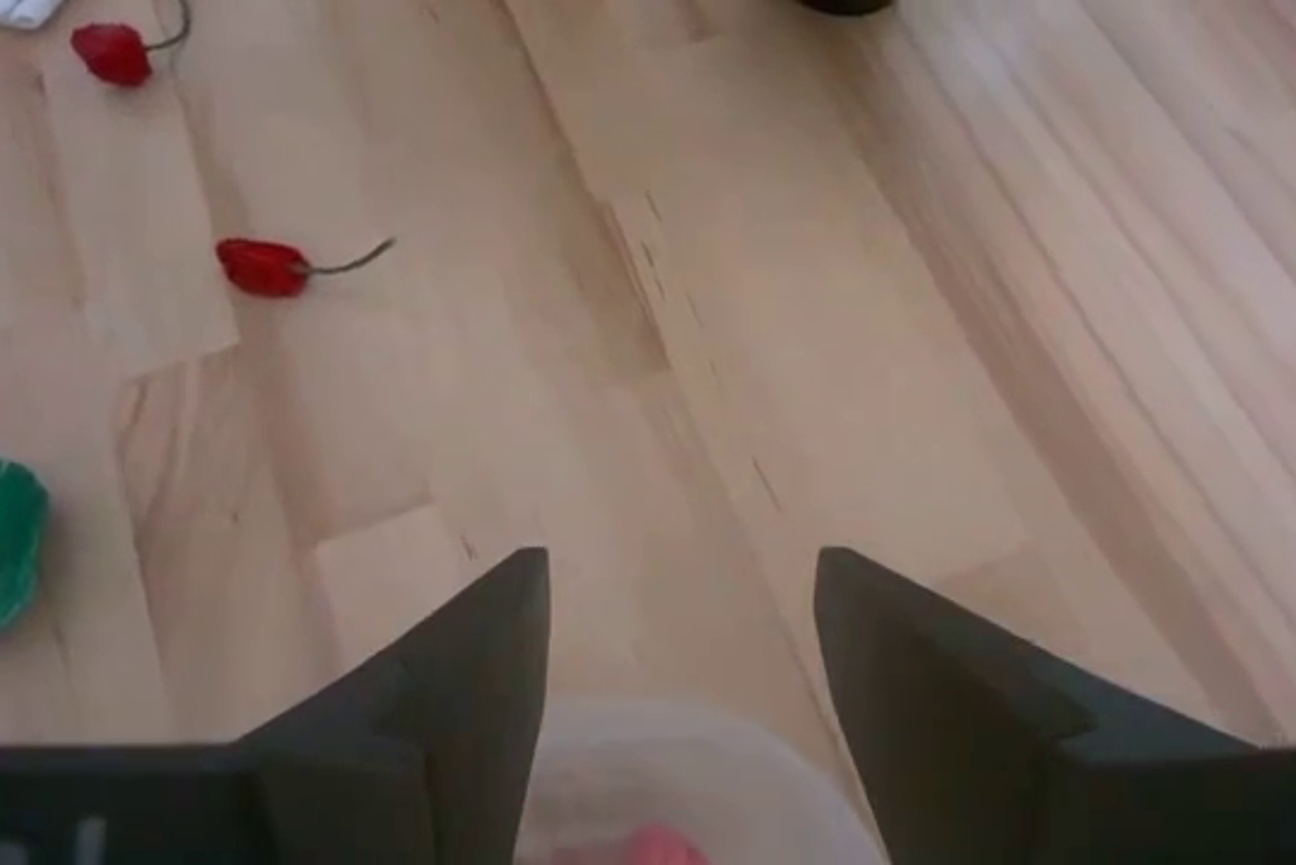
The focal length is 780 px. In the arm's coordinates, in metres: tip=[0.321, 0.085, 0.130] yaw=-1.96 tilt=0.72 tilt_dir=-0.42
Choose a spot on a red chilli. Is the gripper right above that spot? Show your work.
Red chilli: pixel (109, 46)
Spot straight below the gripper: (637, 661)
Error right in the image ≈ -0.202 m
Error up in the image ≈ 0.222 m
Image right, in the arm's axes = (cos(yaw), sin(yaw)) = (cos(-1.96), sin(-1.96)) = (-0.379, -0.925)
Image up, in the arm's axes = (-sin(yaw), cos(yaw)) = (0.925, -0.379)
Move = error right × image right + error up × image up = -0.202 × (-0.379, -0.925) + 0.222 × (0.925, -0.379) = (0.282, 0.103) m
Goal = tip + move = (0.321, 0.085) + (0.282, 0.103) = (0.603, 0.188) m
Length of the move = √(0.282² + 0.103²) = 0.300 m
Lined up (within 0.02 m)? 0.300 ≥ 0.02, so no
